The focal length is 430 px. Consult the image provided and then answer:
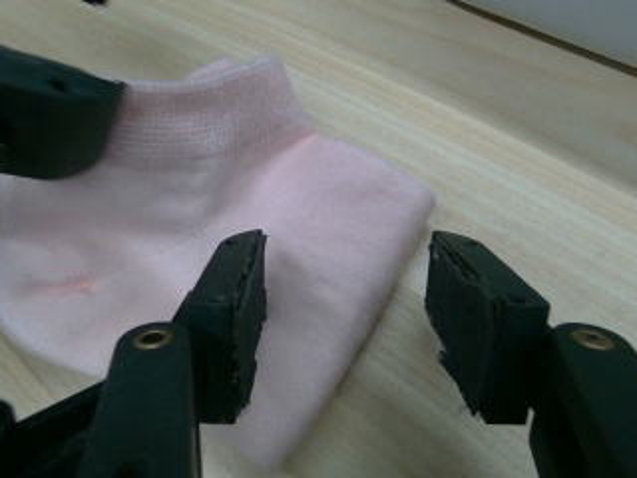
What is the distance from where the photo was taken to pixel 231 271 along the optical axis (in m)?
0.075

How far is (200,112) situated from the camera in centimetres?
10.3

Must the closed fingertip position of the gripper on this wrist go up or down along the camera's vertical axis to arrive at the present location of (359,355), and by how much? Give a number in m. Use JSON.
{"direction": "down", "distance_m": 0.022}

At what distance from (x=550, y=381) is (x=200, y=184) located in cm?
8.6

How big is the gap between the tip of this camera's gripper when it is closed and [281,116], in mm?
45

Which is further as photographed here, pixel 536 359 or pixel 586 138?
pixel 586 138

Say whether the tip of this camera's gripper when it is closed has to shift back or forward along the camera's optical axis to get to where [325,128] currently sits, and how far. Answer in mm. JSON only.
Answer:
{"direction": "forward", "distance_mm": 34}

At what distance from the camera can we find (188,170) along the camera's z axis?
4.21 inches

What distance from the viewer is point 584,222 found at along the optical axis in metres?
0.123

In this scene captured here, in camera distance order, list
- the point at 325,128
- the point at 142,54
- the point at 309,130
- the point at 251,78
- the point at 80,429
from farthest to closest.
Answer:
the point at 142,54 > the point at 325,128 > the point at 309,130 > the point at 251,78 > the point at 80,429

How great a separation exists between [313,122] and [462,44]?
0.206 ft

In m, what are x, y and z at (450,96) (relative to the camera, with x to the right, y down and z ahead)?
(0.045, -0.048, 0.148)

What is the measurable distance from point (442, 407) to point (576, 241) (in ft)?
0.195

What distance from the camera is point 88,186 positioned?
11.6 cm

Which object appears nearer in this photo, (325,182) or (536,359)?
(536,359)

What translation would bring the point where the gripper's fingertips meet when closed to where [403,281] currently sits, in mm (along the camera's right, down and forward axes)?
(17, 3, 8)

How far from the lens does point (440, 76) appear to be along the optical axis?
0.152 m

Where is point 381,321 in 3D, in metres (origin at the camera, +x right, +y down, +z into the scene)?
(0.017, 0.022, 0.117)

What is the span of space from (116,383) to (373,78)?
134 millimetres

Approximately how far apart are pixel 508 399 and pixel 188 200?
0.273 feet

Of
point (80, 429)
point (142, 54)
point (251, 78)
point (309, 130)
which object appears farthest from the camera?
point (142, 54)

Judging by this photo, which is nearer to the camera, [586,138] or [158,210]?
[158,210]

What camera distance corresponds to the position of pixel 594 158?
13.2 centimetres

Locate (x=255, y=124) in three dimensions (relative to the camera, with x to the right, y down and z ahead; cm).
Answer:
(-1.6, -3.0, 11.2)

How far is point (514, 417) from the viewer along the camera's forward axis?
7.0 cm

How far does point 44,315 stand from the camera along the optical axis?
10.6 cm

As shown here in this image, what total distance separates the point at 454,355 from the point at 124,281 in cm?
8.0
